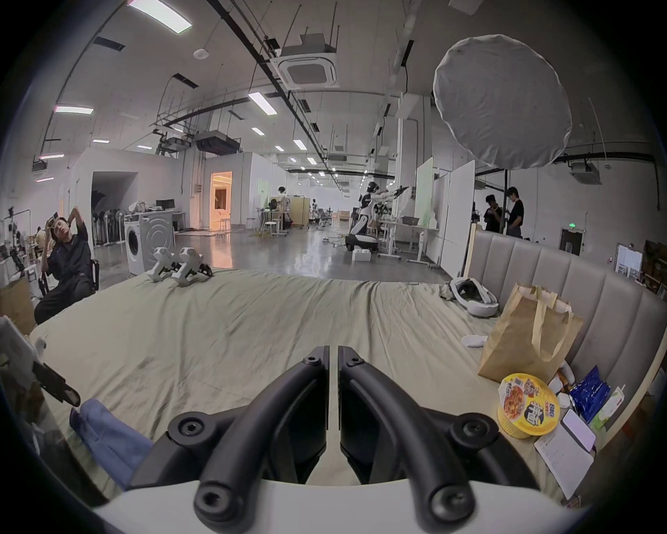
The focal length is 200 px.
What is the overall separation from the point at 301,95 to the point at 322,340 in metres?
7.17

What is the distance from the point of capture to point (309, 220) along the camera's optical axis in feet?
22.81

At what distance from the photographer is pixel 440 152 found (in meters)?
5.38

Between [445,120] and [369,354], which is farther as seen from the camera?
[445,120]

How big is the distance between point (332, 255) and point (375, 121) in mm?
5421

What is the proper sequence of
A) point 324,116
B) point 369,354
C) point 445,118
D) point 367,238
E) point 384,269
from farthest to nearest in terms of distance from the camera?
point 324,116
point 367,238
point 384,269
point 445,118
point 369,354

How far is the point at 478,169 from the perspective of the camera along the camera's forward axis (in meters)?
6.51

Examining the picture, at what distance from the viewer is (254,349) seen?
0.46 m

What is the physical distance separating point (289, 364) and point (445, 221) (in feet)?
11.81

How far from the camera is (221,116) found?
188.42 inches

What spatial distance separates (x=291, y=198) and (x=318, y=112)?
3315 millimetres

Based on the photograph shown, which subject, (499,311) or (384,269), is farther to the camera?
(384,269)

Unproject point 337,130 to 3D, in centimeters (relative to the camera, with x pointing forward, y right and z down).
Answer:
(636.4, 16.4, -520.1)

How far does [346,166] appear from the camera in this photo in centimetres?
698.8

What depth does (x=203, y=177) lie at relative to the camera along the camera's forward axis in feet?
20.02

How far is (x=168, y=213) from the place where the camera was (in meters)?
2.00

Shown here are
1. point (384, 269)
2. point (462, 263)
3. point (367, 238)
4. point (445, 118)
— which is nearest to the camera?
point (445, 118)

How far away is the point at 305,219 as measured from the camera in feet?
22.61

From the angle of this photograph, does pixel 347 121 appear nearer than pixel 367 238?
No

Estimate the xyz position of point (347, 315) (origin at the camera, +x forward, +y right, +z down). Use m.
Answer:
(0.684, 0.048, 0.169)

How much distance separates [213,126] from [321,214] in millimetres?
5242

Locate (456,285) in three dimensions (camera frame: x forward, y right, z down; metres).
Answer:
(0.860, 0.609, 0.090)

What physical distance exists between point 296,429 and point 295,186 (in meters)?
7.74
